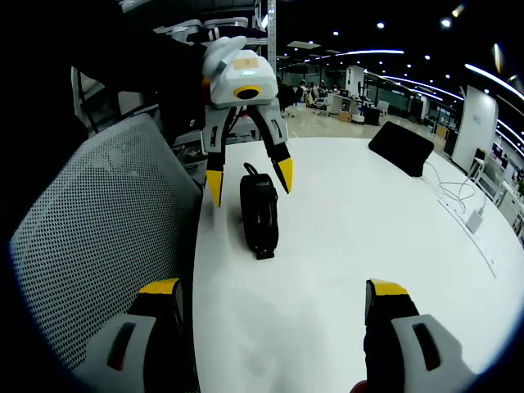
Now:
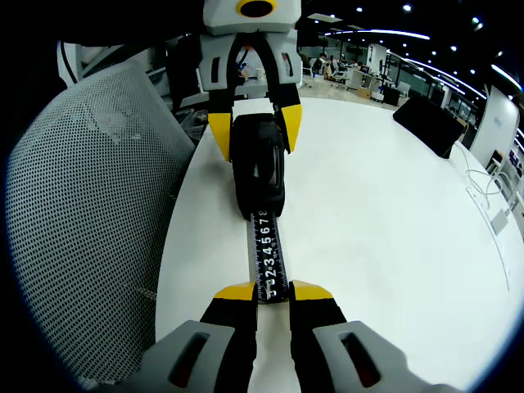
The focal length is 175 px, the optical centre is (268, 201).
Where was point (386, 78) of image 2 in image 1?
[365, 99]
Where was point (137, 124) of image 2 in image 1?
[156, 174]
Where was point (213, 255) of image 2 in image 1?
[232, 276]
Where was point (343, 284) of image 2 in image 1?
[328, 288]
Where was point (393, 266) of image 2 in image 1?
[367, 272]
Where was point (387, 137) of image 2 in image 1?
[363, 168]
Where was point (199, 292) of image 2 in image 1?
[225, 304]
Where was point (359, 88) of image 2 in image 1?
[339, 112]
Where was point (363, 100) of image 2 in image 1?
[344, 125]
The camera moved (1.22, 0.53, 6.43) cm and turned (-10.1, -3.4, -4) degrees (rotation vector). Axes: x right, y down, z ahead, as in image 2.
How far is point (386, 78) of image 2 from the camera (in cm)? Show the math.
In image 1: (365, 99)
Lens distortion: too large to triangulate
Depth ~ 322.3 cm
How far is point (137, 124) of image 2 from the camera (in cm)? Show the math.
In image 1: (156, 174)
Lens distortion: too large to triangulate
Depth ~ 15.9 cm
